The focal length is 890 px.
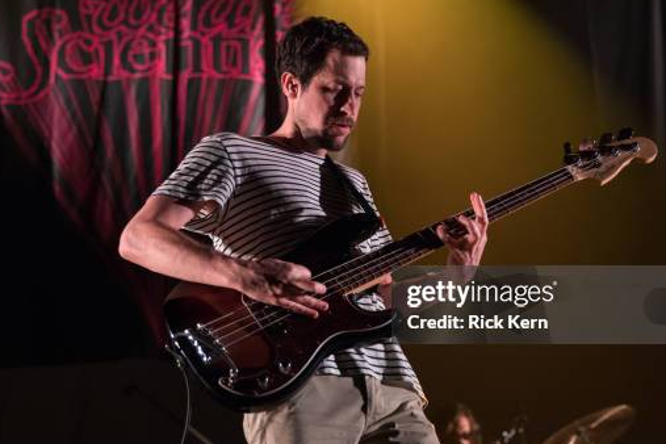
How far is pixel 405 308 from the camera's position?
2.50m

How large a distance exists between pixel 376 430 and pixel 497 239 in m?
2.41

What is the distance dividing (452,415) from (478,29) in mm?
1897

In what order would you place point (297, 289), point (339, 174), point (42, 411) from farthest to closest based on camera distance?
point (42, 411) → point (339, 174) → point (297, 289)

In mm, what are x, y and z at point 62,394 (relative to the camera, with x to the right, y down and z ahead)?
(-1257, 802, 4132)

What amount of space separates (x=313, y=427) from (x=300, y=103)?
914mm

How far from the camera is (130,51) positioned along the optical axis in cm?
428

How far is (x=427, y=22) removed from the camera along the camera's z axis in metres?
4.45

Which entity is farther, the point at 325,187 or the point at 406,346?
the point at 406,346

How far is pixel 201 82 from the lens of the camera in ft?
14.0

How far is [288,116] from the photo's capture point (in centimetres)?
250

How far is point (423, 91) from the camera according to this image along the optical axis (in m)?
4.38

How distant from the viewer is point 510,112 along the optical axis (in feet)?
14.4

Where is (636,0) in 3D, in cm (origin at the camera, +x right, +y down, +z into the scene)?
(149, -108, 439)

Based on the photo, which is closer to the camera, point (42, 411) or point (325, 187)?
point (325, 187)

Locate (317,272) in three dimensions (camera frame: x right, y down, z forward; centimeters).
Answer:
(-4, 12, 213)

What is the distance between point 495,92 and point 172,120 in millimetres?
1580

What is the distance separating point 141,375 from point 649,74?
2812mm

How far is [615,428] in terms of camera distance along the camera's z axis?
4.12 meters

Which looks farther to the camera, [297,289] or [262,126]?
[262,126]

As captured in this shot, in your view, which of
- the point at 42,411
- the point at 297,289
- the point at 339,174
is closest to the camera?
the point at 297,289

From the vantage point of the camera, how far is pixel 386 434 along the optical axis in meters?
2.09

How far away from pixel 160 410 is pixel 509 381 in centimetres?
168
